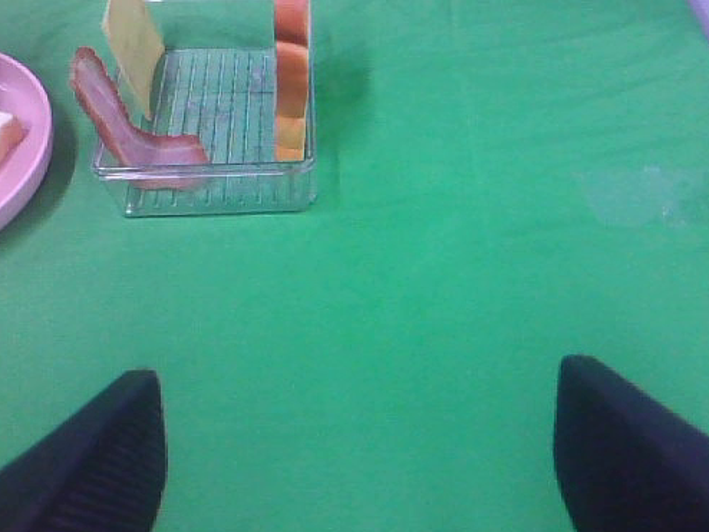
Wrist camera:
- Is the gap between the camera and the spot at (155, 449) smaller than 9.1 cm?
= nope
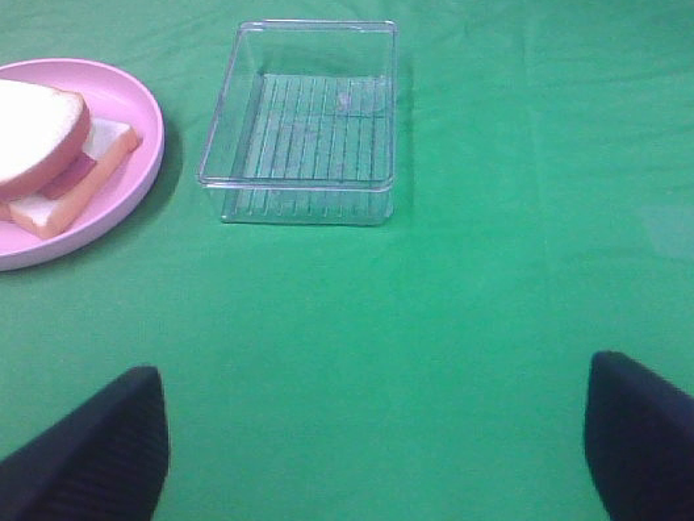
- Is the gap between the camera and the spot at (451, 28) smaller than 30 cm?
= nope
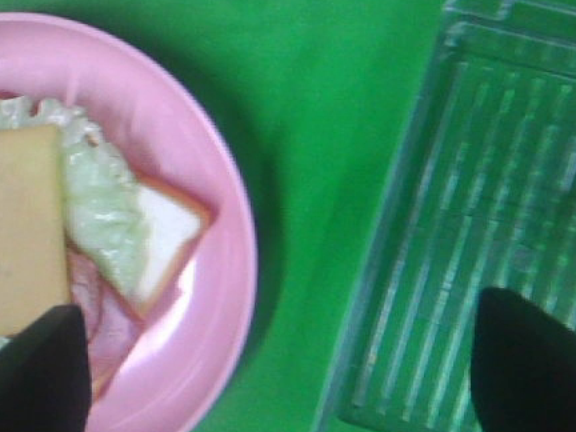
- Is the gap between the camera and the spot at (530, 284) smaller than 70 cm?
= yep
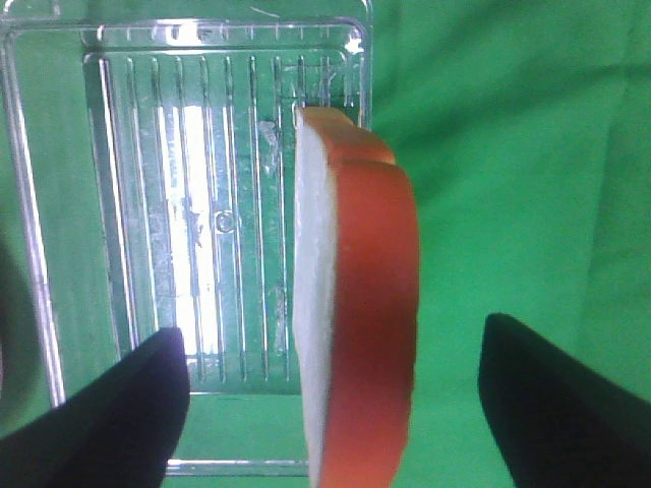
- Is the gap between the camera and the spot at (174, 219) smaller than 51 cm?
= yep
